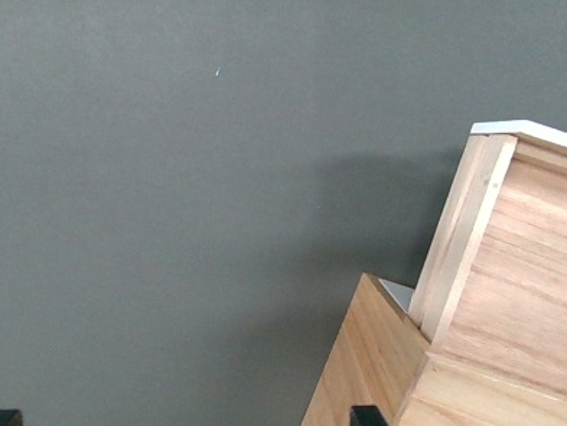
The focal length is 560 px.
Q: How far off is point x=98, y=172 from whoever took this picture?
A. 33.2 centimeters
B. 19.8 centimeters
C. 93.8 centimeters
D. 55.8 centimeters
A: D
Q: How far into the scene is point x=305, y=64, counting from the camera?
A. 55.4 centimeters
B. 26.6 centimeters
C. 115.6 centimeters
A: A
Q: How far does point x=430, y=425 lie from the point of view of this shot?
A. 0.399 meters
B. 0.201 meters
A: A
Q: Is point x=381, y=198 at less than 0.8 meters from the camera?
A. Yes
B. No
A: A
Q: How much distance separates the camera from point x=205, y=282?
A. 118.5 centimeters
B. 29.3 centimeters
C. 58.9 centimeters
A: C
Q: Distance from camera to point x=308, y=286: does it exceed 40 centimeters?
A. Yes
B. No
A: A
